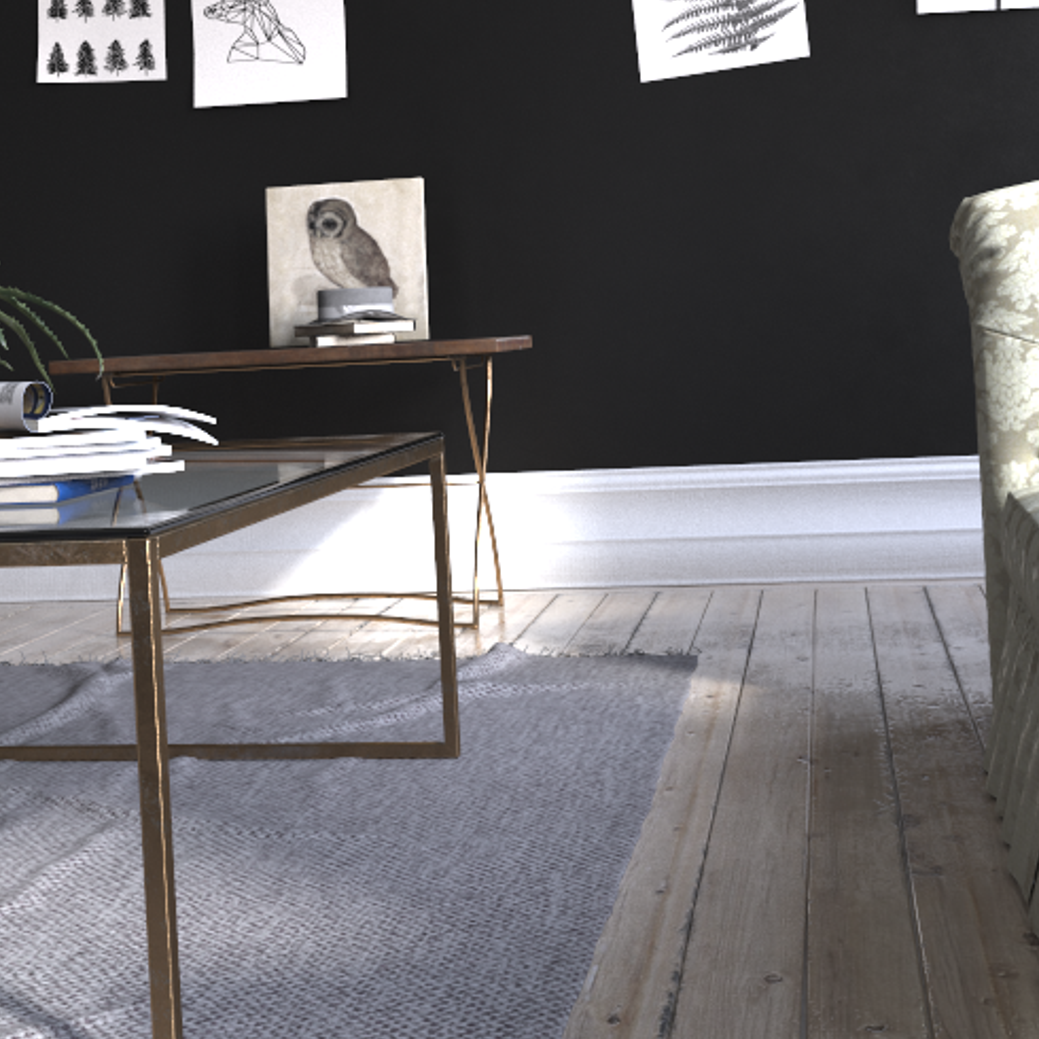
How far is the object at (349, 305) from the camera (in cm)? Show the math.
Edge pixels: (299, 318), (414, 323)
Physical span ≈ 29.6 cm
Span in pixels = √((414 - 299)² + (323 - 318)²) = 115 px
Focal length ≈ 1880 px
Depth = focal length · physical span / span in pixels = 1880 · 29.6 / 115 = 483.9 cm
